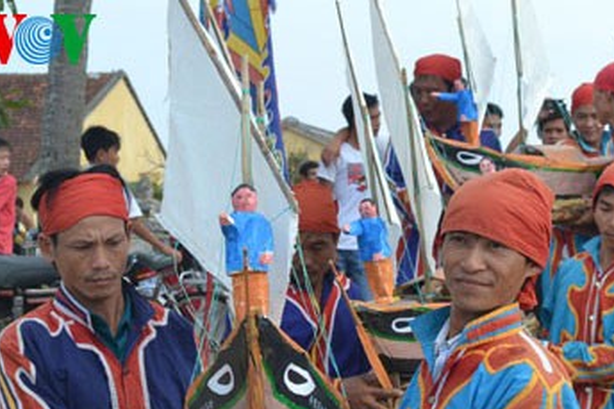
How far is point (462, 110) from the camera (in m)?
6.156
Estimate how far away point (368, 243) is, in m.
4.090
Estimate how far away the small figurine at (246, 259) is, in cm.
276.0
